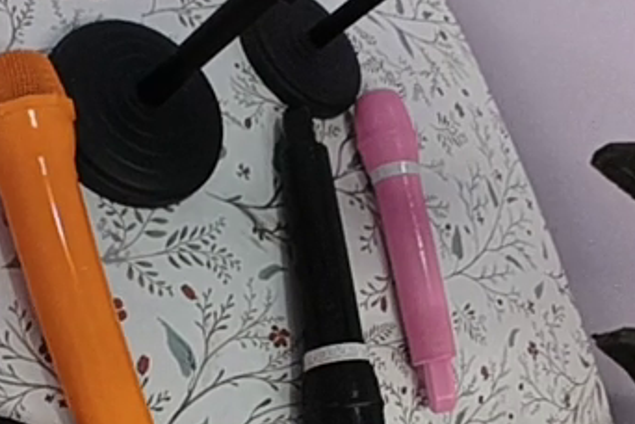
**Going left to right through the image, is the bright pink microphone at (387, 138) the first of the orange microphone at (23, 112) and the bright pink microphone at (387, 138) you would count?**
no

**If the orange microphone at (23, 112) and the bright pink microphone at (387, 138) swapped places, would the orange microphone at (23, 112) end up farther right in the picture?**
yes

